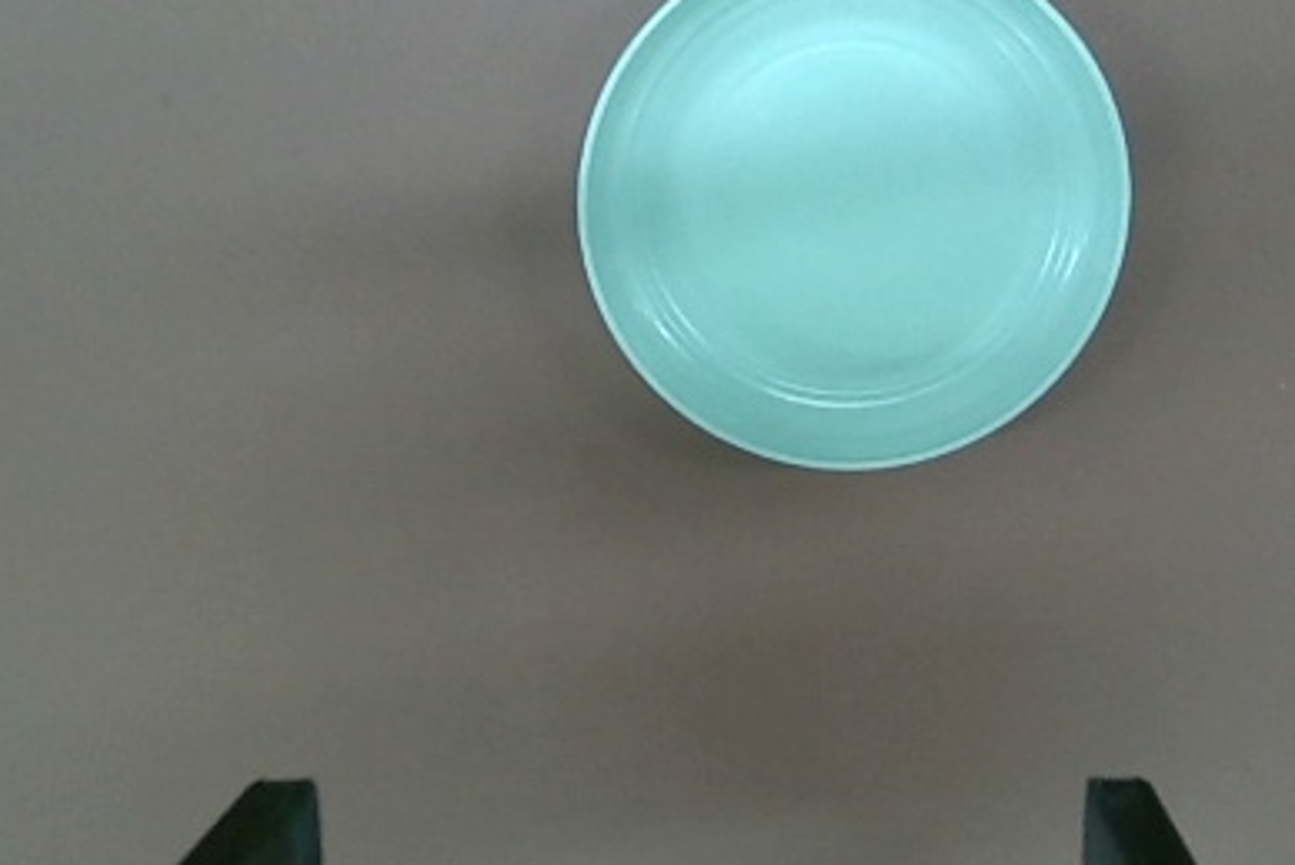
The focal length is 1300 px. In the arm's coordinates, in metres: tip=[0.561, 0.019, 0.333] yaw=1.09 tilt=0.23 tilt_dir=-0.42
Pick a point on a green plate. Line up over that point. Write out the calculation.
Green plate: at (856, 185)
Spot straight below the gripper: (746, 205)
Offset right in the picture ≈ 0.041 m
Offset up in the picture ≈ 0.007 m
Picture right, in the arm's axes = (cos(yaw), sin(yaw)) = (cos(1.09), sin(1.09)) = (0.462, 0.887)
Picture up, in the arm's axes = (-sin(yaw), cos(yaw)) = (-0.887, 0.462)
Move = offset right * picture right + offset up * picture up = 0.041 * (0.462, 0.887) + 0.007 * (-0.887, 0.462) = (0.013, 0.040) m
Target = tip + move = (0.561, 0.019) + (0.013, 0.040) = (0.574, 0.059) m
Distance to move = sqrt(0.013^2 + 0.040^2) = 0.042 m
Lined up already (within 0.02 m)? 0.042 >= 0.02, so no
